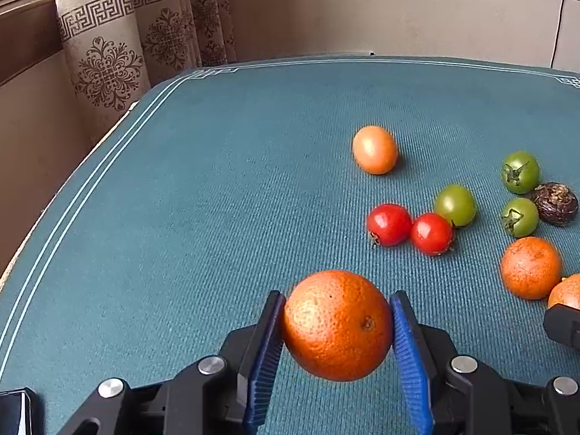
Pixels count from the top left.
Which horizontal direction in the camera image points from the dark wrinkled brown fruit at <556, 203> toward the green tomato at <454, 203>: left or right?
left

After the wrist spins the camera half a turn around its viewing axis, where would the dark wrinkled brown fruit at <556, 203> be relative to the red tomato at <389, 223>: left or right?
left

